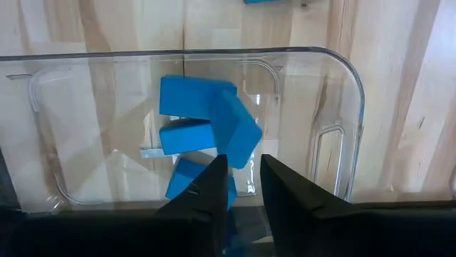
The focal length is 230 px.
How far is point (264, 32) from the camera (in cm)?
20.2
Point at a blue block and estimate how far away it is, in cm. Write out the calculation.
Pixel: (187, 92)
Endpoints: (195, 118), (199, 78)
Apparent size = sqrt((199 - 195)^2 + (118 - 78)^2) = 40 px
Real size ≈ 3.2 cm
Depth = focal length * real size / apparent size = 230 * 3.2 / 40 = 18.4 cm
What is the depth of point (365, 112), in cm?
23.2
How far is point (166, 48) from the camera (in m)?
0.201
